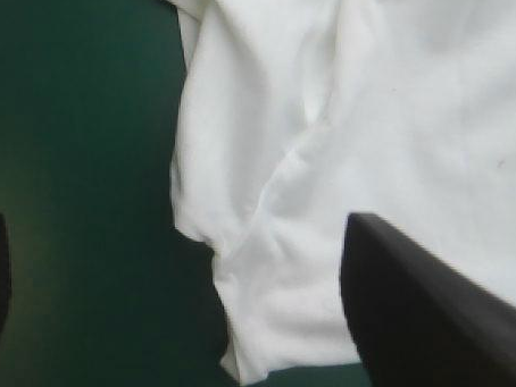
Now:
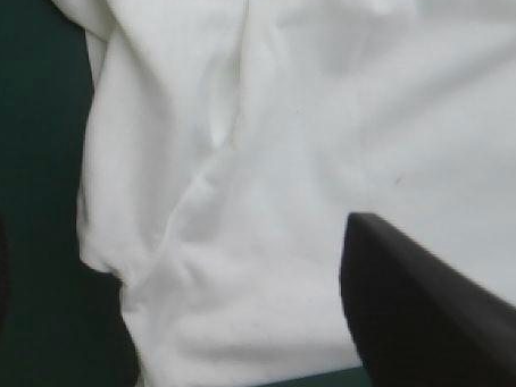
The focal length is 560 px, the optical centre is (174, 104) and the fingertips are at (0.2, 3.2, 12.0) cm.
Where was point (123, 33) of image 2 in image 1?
[218, 9]
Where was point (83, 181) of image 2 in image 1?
[177, 152]
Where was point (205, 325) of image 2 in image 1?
[296, 300]
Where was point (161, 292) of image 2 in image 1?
[252, 264]
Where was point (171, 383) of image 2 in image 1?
[261, 354]
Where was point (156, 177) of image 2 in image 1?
[248, 151]
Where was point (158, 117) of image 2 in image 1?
[252, 91]
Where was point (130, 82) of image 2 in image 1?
[224, 57]
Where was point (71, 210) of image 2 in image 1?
[164, 181]
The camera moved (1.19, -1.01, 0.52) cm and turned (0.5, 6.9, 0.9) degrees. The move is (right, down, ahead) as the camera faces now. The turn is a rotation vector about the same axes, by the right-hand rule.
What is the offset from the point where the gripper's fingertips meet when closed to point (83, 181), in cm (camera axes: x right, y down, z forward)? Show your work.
Same point in image 1: (177, 152)
Lens distortion: small
Corrected for the turn = (177, 152) rotated by (-0.5, -6.9, -0.9) degrees = (110, 158)
Disparity in x = 110 − 83 = 27 px
Pixels from centre = 110 − 174 = -64 px
Depth = (focal length × move right − pixels from centre × move ahead) / disparity = (560 × 1.19 − (-64) × 0.52) / 27 = (666.4 − (-33.28)) / 27 = 699.68 / 27 = 25.9 cm
Right of the camera = (x − centre x) × depth / focal length = (83 − 174) × 25.9 / 560 = -4.2 cm
Down from the camera = (y − centre y) × depth / focal length = (181 − 104) × 25.9 / 560 = 3.6 cm
Offset = (right, down, depth) − fingertips = (-4.2, 3.6, 25.9) − (0.2, 3.2, 12.0) = (-4.4, 0.4, 13.9) cm
Would the fingertips close on that exact spot? no
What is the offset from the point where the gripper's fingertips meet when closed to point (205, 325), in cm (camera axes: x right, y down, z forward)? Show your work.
Same point in image 1: (296, 300)
Lens distortion: small
Corrected for the turn = (296, 300) rotated by (-0.5, -6.9, -0.9) degrees = (230, 300)
Disparity in x = 230 − 205 = 25 px
Pixels from centre = 230 − 174 = 56 px
Depth = (focal length × move right − pixels from centre × move ahead) / disparity = (560 × 1.19 − 56 × 0.52) / 25 = (666.4 − 29.12) / 25 = 637.28 / 25 = 25.5 cm
Right of the camera = (x − centre x) × depth / focal length = (205 − 174) × 25.5 / 560 = 1.4 cm
Down from the camera = (y − centre y) × depth / focal length = (325 − 104) × 25.5 / 560 = 10.1 cm
Offset = (right, down, depth) − fingertips = (1.4, 10.1, 25.5) − (0.2, 3.2, 12.0) = (1.2, 6.9, 13.5) cm
Would the fingertips close on that exact spot? no
